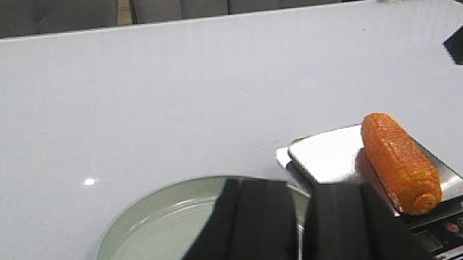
If the plate @ 151,235 were picked up and set down at the corn, it would have traveled across the image to the right.
Sliding the plate @ 151,235 over to the corn would move it in the image in this vertical direction: up.
